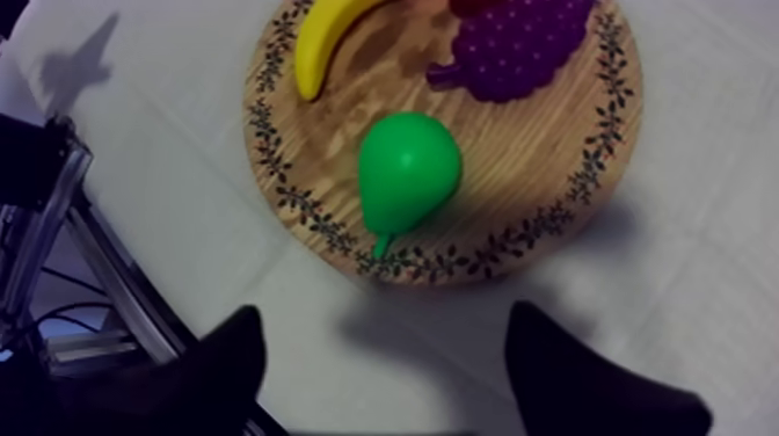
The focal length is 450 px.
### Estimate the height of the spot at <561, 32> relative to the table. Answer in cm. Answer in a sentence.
Its height is 4.1cm.

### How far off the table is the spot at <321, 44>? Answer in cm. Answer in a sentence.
It's 2.8cm up.

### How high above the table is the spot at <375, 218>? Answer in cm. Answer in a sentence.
It's 4.0cm up.

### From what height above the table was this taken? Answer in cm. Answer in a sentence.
It's 29.6cm up.

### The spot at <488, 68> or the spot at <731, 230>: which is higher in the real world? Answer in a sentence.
It's the spot at <488, 68>.

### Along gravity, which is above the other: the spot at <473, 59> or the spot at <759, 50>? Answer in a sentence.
The spot at <473, 59> is higher.

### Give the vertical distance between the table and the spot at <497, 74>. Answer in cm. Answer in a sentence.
Its height is 3.8cm.

